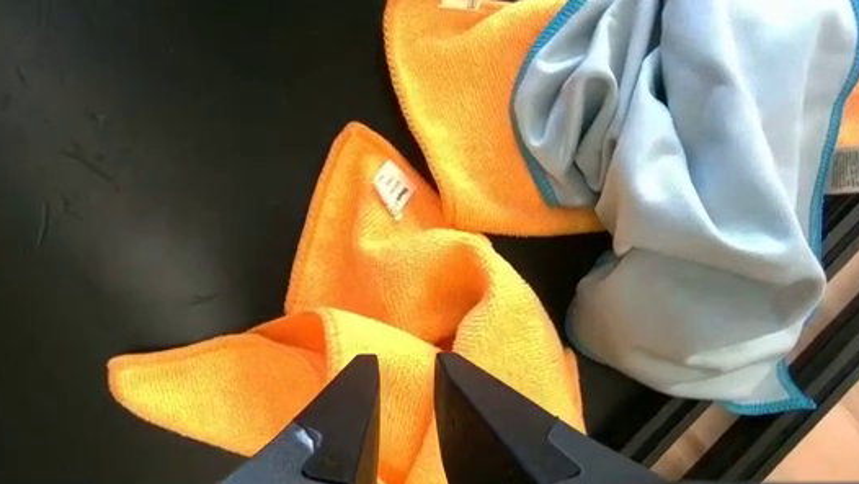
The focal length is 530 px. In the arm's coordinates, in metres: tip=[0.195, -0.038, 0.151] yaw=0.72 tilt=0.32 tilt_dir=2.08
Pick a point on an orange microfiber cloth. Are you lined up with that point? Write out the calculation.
Orange microfiber cloth: at (409, 291)
Spot straight below the gripper: (377, 324)
Offset right in the picture ~ 0.014 m
Offset up in the picture ~ 0.013 m
Picture right, in the arm's axes = (cos(yaw), sin(yaw)) = (cos(0.72), sin(0.72)) = (0.752, 0.659)
Picture up, in the arm's axes = (-sin(yaw), cos(yaw)) = (-0.659, 0.752)
Move = offset right * picture right + offset up * picture up = 0.014 * (0.752, 0.659) + 0.013 * (-0.659, 0.752) = (0.002, 0.019) m
Target = tip + move = (0.195, -0.038) + (0.002, 0.019) = (0.197, -0.019) m
Distance to move = sqrt(0.002**2 + 0.019**2) = 0.019 m
Lined up (within 0.02 m)? 0.019 < 0.02, so yes
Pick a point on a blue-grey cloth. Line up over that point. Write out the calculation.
Blue-grey cloth: at (681, 95)
Spot straight below the gripper: (377, 324)
Offset right in the picture ~ 0.121 m
Offset up in the picture ~ 0.093 m
Picture right, in the arm's axes = (cos(yaw), sin(yaw)) = (cos(0.72), sin(0.72)) = (0.752, 0.659)
Picture up, in the arm's axes = (-sin(yaw), cos(yaw)) = (-0.659, 0.752)
Move = offset right * picture right + offset up * picture up = 0.121 * (0.752, 0.659) + 0.093 * (-0.659, 0.752) = (0.030, 0.150) m
Target = tip + move = (0.195, -0.038) + (0.030, 0.150) = (0.225, 0.112) m
Distance to move = sqrt(0.030**2 + 0.150**2) = 0.153 m
Lined up before the move (within 0.02 m)? 0.153 >= 0.02, so no
